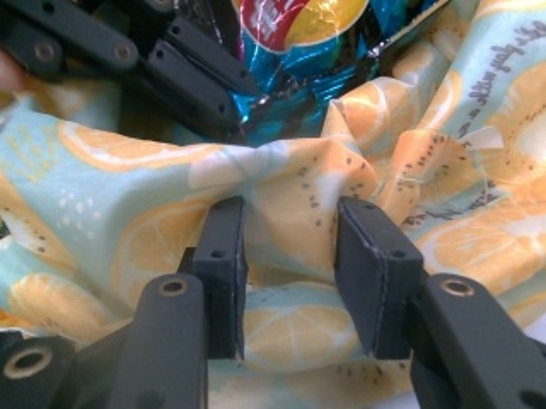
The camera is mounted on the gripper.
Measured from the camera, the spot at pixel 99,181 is 0.083 m away.
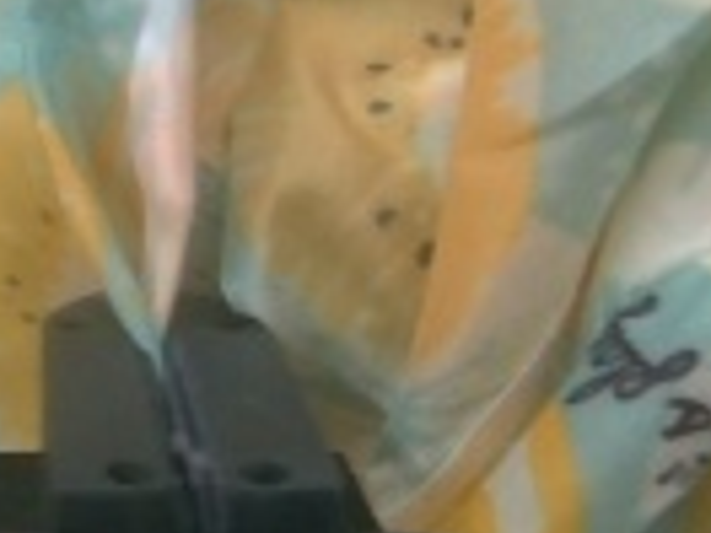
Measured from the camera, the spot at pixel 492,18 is 0.096 m away.
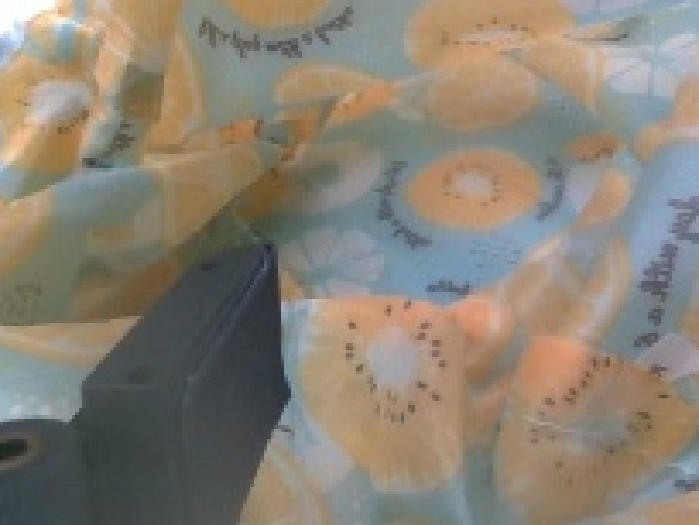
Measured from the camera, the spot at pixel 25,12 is 0.466 m away.
